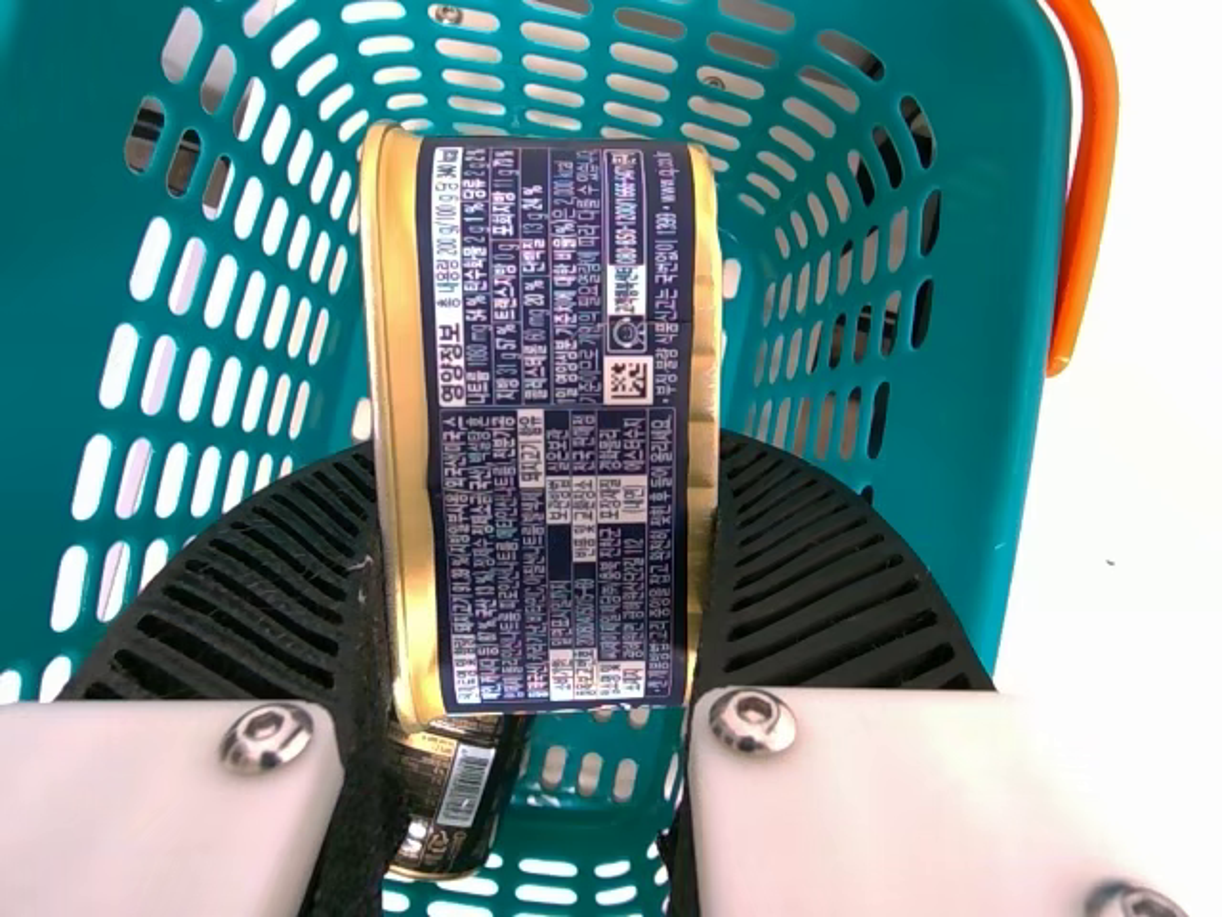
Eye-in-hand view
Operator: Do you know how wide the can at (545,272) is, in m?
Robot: 0.048m
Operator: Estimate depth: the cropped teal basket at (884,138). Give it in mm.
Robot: 244mm
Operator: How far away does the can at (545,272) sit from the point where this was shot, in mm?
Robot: 102mm
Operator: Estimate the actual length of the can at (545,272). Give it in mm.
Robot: 83mm
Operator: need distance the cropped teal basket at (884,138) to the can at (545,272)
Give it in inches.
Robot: 7.5in
